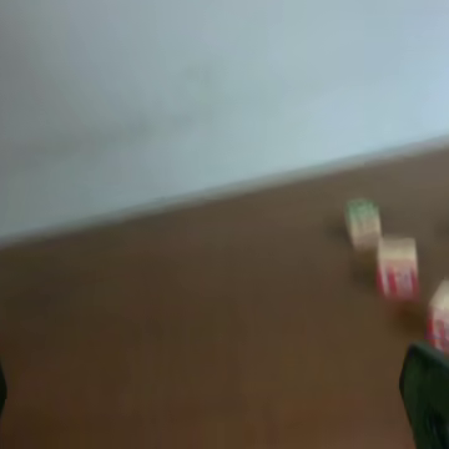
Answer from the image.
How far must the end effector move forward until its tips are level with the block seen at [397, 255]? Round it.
Close to 9 inches.

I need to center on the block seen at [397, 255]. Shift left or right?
I'd say right.

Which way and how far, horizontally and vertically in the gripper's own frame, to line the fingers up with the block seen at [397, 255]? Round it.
Move 6 inches to the right and 4 inches down.

